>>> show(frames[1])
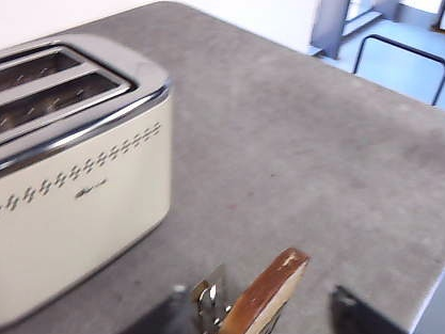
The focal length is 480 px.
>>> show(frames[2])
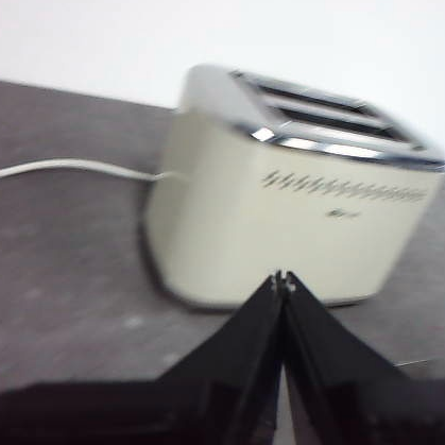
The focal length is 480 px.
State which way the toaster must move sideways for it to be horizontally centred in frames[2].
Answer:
Left.
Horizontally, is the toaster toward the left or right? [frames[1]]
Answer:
Left.
